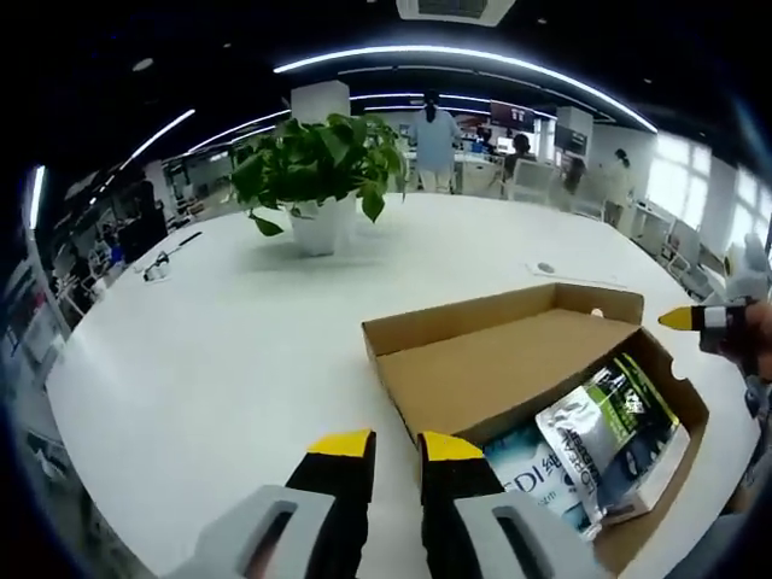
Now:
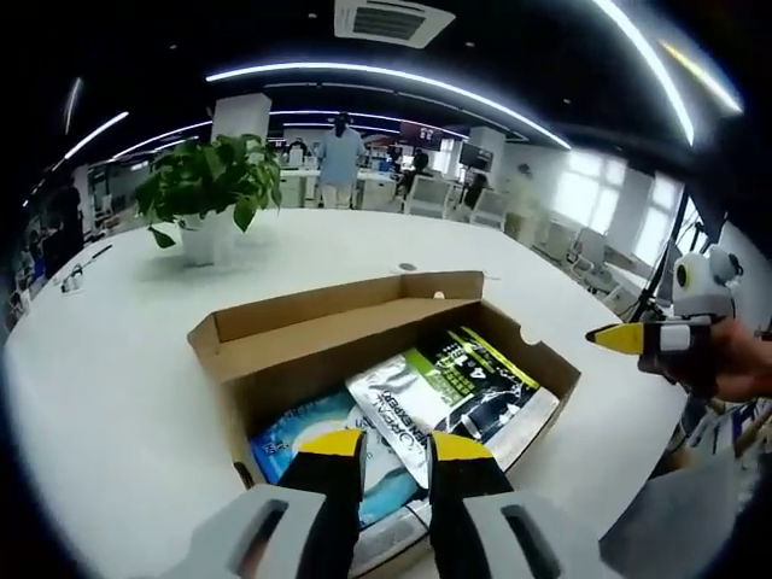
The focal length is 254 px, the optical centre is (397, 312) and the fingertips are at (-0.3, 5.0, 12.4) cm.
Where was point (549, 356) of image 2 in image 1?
[689, 393]
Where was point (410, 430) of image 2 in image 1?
[588, 468]
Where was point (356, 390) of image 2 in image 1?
[546, 426]
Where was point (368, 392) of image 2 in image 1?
[557, 429]
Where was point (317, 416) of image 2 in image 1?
[505, 456]
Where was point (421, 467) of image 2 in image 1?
[592, 504]
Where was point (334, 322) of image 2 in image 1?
[496, 338]
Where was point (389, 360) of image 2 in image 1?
[573, 393]
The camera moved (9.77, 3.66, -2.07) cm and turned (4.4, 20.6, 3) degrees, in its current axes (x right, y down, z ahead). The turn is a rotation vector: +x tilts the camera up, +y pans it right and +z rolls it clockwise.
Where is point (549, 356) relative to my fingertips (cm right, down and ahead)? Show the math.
Same point in image 1: (689, 393)
Lens distortion: too large to triangulate
Depth ≈ 23.8 cm
Right of the camera ≈ 16.6 cm
Down from the camera ≈ 4.8 cm
Offset = (right, down, depth) - fingertips = (16.6, 4.8, 23.8) - (-0.3, 5.0, 12.4) = (16.9, -0.2, 11.4) cm
Is that point where the fingertips would close? no
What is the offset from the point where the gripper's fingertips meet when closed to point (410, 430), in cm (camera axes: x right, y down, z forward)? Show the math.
Same point in image 1: (588, 468)
Lens distortion: too large to triangulate
Depth ≈ 19.3 cm
Right of the camera ≈ 1.1 cm
Down from the camera ≈ 9.7 cm
Offset = (right, down, depth) - fingertips = (1.1, 9.7, 19.3) - (-0.3, 5.0, 12.4) = (1.4, 4.7, 6.9) cm
Is that point where the fingertips would close? no
